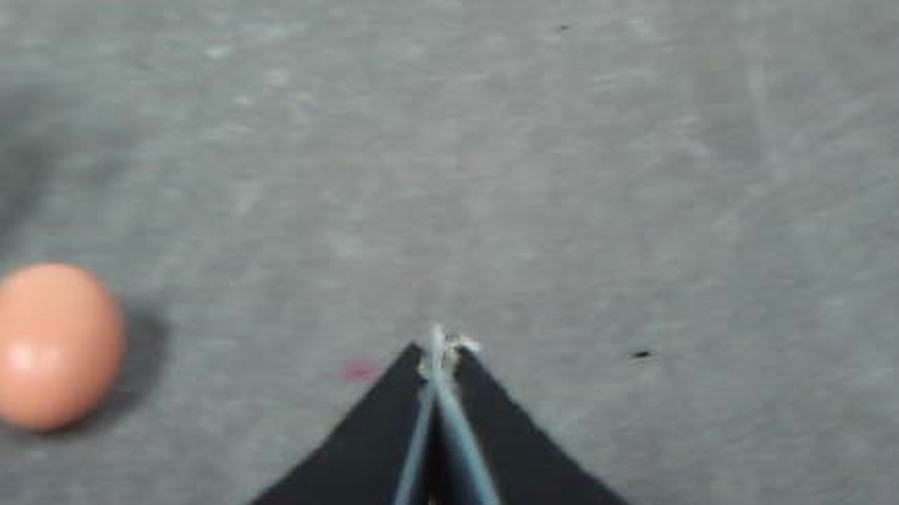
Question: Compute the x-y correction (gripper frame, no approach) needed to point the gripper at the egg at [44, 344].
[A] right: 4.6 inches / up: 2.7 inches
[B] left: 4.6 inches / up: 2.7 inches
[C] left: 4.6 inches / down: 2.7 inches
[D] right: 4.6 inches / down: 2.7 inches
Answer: C

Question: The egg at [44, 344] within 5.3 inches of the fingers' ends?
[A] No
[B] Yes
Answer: A

